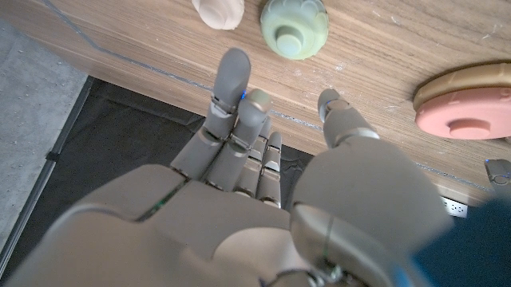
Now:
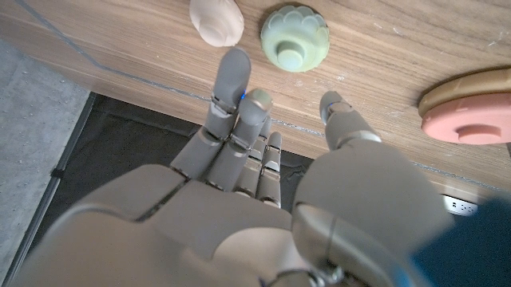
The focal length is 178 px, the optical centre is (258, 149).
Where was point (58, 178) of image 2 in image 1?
[53, 162]
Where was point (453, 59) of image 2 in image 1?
[448, 51]
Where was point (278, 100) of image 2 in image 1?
[276, 90]
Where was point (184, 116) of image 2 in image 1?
[183, 105]
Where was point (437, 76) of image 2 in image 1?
[433, 69]
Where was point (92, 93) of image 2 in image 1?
[89, 77]
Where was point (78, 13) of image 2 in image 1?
out of view
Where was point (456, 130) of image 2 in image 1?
[448, 123]
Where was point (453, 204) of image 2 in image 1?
[445, 204]
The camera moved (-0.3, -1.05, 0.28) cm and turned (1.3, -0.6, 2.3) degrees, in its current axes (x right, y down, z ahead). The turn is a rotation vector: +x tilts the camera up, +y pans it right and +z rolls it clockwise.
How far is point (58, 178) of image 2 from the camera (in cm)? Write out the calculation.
Match in image 1: (53, 162)
Lens distortion: small
With the camera's turn undone = (53, 162) rotated by (-1.3, 0.6, -2.3) degrees = (58, 174)
Disparity in y = 174 − 178 = -4 px, too small to triangulate
Depth by eye ≈ 57.0 cm
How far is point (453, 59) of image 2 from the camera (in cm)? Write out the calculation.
Match in image 1: (448, 51)
Lens distortion: small, but non-square pixels can throw off triangulation
Depth by eye ≈ 15.2 cm
